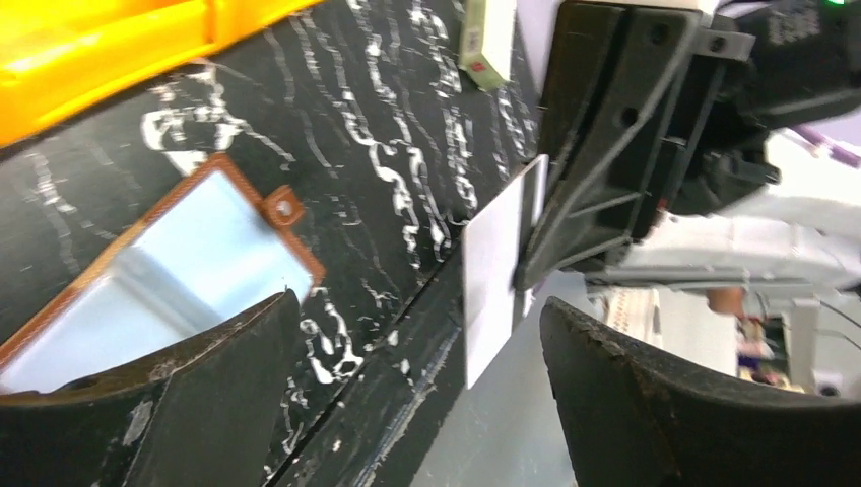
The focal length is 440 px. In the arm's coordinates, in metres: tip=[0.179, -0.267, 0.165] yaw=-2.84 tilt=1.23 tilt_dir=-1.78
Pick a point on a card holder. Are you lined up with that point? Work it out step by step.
Card holder: at (210, 254)
Where the gripper would land if lowered straight down: (202, 294)
Offset right in the image ≈ 0.003 m
Offset up in the image ≈ 0.022 m
Image right, in the arm's axes = (cos(yaw), sin(yaw)) = (cos(-2.84), sin(-2.84)) = (-0.955, -0.297)
Image up, in the arm's axes = (-sin(yaw), cos(yaw)) = (0.297, -0.955)
Move = offset right · image right + offset up · image up = 0.003 · (-0.955, -0.297) + 0.022 · (0.297, -0.955) = (0.004, -0.022) m
New position = tip + move = (0.179, -0.267) + (0.004, -0.022) = (0.183, -0.289) m
Distance to move = √(0.004² + (-0.022)²) = 0.022 m
Lined up (within 0.02 m)? 0.022 ≥ 0.02, so no
